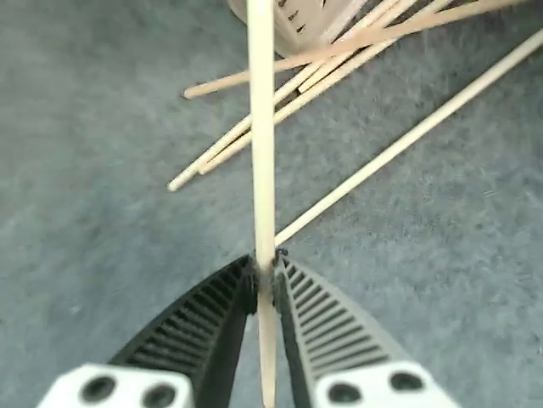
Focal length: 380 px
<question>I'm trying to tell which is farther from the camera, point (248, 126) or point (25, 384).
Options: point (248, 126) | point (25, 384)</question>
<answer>point (25, 384)</answer>
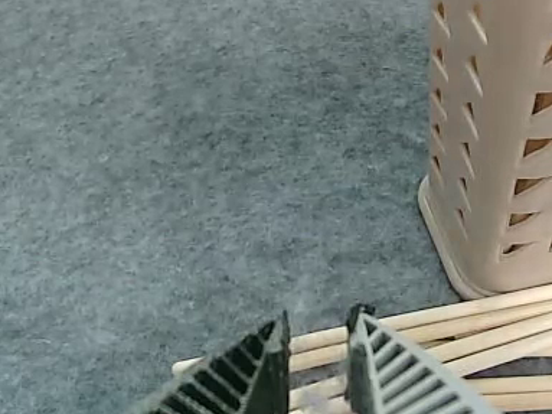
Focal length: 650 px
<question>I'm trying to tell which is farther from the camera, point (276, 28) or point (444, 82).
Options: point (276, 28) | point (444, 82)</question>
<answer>point (276, 28)</answer>
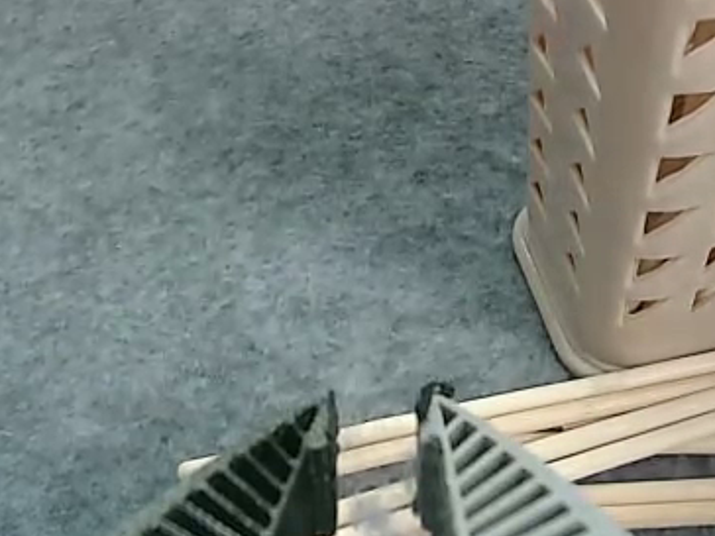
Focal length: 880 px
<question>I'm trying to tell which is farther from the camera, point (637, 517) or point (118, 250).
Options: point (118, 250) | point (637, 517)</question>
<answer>point (118, 250)</answer>
